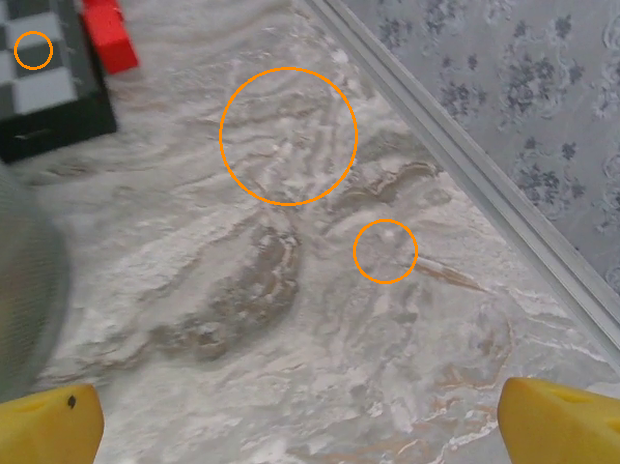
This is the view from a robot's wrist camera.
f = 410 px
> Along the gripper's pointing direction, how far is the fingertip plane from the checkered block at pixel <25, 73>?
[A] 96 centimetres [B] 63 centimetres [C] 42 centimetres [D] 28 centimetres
D
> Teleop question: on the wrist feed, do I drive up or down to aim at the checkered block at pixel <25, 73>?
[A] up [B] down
A
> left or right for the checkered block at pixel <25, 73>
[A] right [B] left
B
